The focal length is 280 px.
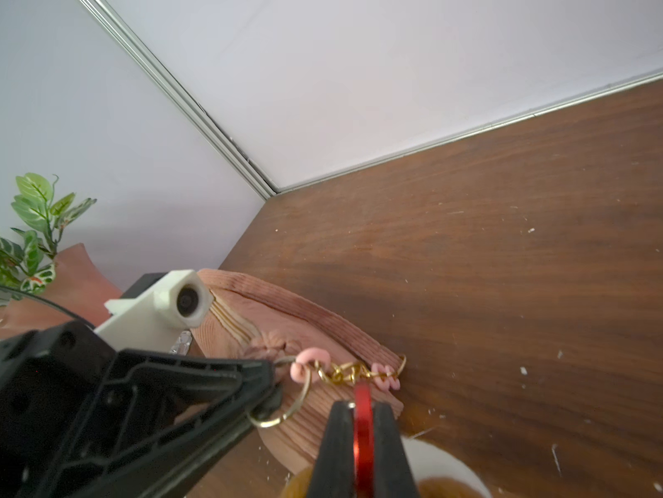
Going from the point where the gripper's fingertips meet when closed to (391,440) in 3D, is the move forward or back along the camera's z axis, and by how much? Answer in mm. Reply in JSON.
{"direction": "back", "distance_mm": 27}

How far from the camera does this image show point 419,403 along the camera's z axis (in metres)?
0.235

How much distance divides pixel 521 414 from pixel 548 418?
0.016m

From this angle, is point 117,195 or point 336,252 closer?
point 336,252

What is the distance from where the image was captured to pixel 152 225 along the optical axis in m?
0.673

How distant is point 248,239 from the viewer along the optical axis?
76.9 centimetres

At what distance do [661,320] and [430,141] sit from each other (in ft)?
1.276

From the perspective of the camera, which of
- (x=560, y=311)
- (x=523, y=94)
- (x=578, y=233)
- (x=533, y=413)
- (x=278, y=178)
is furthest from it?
(x=278, y=178)

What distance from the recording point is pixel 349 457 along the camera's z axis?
0.217 ft

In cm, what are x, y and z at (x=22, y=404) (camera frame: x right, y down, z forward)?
(-12.6, 5.9, 12.3)

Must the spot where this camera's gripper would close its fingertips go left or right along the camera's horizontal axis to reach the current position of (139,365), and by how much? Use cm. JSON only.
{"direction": "left", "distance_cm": 10.5}

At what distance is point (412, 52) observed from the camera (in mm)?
398

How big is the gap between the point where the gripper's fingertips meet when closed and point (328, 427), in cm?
1.8

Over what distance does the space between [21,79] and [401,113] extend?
689 millimetres

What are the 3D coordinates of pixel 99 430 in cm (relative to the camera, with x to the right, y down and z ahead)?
(-10.4, 7.6, 13.2)

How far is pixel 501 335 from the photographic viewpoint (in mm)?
227

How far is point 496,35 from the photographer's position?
1.106ft

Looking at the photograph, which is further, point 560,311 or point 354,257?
point 354,257

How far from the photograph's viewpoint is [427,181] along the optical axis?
0.443 meters

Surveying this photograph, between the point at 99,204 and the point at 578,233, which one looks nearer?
the point at 578,233

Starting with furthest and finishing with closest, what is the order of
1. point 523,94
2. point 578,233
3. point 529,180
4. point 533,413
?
point 523,94 > point 529,180 > point 578,233 > point 533,413

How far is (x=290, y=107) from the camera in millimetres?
589

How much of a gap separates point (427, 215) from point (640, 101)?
0.254m

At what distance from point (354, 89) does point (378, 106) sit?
0.049 m

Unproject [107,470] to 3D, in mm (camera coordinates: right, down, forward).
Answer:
(-89, 82, 117)

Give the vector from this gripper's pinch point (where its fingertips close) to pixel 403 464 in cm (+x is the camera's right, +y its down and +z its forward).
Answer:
(0.9, -0.6, -3.4)

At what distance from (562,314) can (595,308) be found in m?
0.021
